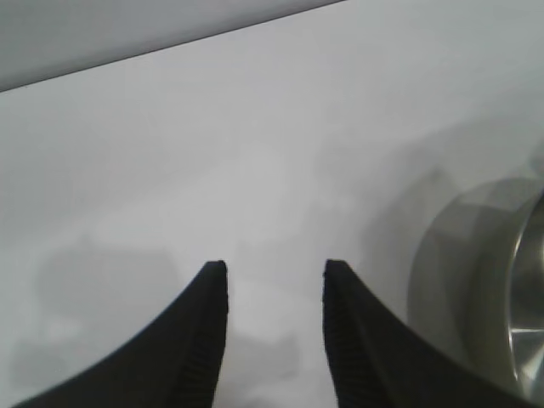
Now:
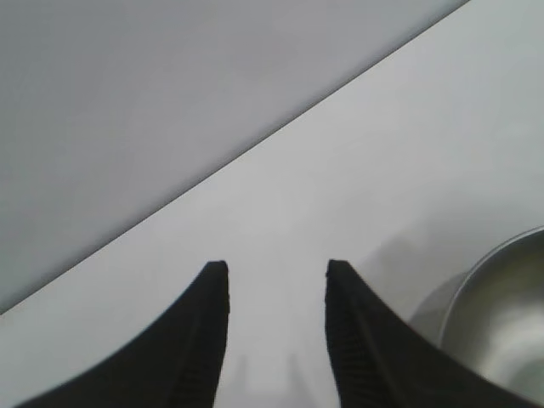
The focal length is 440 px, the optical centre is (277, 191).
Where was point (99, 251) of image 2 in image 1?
[51, 82]
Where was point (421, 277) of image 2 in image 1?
[405, 229]
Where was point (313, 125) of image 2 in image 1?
[343, 25]
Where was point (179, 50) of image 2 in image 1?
out of view
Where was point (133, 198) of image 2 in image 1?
[112, 32]
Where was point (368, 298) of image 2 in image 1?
on the gripper
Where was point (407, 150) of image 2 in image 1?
[433, 92]
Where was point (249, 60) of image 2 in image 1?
out of view
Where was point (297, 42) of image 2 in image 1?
out of view
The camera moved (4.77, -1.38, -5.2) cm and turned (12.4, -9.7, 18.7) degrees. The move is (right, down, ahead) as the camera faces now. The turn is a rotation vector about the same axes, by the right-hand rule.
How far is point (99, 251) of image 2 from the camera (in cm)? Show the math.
Same point in image 1: (51, 82)
Lens distortion: small
With the camera's turn undone = (51, 82) rotated by (-12.4, 9.7, -18.7) degrees = (134, 242)
Parallax in x = 134 - 99 = 35 px
Pixels from centre = 134 - 277 = -143 px
Depth = (focal length · move right - pixels from centre · move ahead) / parallax = (440 · 4.77 - (-143) · (-5.2)) / 35 = (2098.8 - 743.6) / 35 = 1355.2 / 35 = 38.7 cm
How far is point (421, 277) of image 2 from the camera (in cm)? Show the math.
Same point in image 1: (405, 229)
Lens distortion: small
With the camera's turn undone = (405, 229) rotated by (-12.4, 9.7, -18.7) degrees = (518, 271)
Parallax in x = 518 - 421 = 97 px
Pixels from centre = 518 - 277 = 241 px
Depth = (focal length · move right - pixels from centre · move ahead) / parallax = (440 · 4.77 - 241 · (-5.2)) / 97 = (2098.8 - (-1253.2)) / 97 = 3352 / 97 = 34.6 cm
